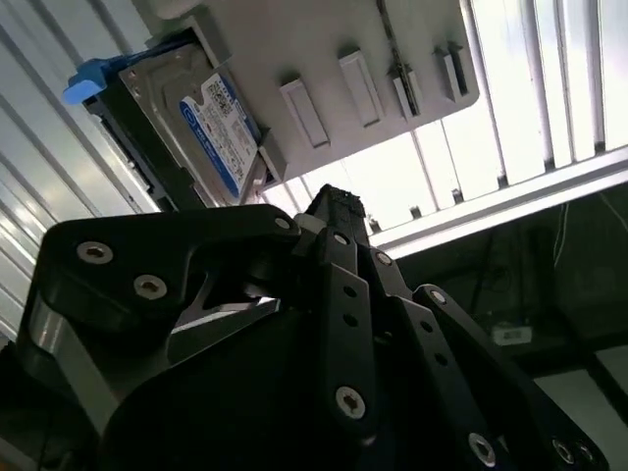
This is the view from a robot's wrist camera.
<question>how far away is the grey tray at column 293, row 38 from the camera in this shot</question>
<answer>It's roughly 27.7cm from the lens.</answer>
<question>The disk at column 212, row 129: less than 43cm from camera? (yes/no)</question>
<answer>Yes.</answer>
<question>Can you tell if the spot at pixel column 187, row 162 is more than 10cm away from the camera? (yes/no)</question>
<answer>Yes.</answer>
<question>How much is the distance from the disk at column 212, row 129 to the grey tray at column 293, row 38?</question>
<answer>Best guess: 10.7cm.</answer>
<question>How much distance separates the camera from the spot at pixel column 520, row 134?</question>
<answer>I'd say 31.9cm.</answer>
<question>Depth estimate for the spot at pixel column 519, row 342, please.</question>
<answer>Roughly 156.1cm from the viewpoint.</answer>
